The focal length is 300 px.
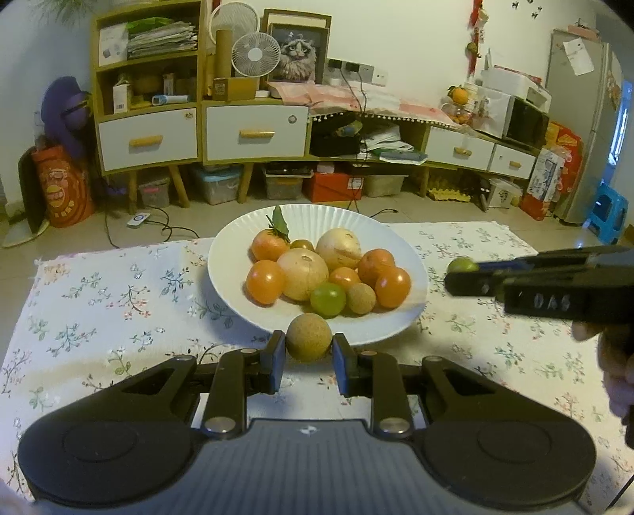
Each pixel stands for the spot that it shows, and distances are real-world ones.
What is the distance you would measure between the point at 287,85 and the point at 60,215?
1052 millimetres

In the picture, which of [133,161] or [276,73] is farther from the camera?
[276,73]

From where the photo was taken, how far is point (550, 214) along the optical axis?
1.569m

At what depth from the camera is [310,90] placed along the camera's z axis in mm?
944

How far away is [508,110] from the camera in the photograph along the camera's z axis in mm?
1089

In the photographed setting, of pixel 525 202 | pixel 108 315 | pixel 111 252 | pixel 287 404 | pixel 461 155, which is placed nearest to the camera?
pixel 287 404

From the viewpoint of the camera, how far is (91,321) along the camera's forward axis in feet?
0.728

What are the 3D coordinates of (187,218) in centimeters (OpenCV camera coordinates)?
(-44.0, -19.3, 100.7)

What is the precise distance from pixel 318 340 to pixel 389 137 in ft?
3.979

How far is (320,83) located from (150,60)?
726 millimetres

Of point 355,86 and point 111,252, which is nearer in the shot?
point 111,252

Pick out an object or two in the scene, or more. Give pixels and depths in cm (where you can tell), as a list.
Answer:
- floral tablecloth [99, 301]: 24.5 cm
- fan [254, 54]: 86.0 cm
- white plate [238, 246]: 29.4 cm
- small tan round fruit [308, 337]: 14.5 cm
- fridge [587, 119]

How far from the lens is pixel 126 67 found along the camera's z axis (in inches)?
27.96

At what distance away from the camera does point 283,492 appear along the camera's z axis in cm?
4.1

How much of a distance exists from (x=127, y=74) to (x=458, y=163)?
1.484 meters

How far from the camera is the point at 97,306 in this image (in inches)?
9.42

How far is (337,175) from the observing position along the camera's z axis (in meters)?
1.147

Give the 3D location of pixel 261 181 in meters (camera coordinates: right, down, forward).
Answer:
(-0.190, -0.368, 1.168)
